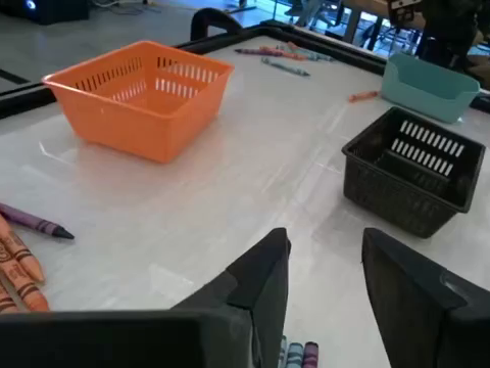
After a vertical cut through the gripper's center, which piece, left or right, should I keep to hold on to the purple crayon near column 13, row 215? left
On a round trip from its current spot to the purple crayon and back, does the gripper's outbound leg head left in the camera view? yes
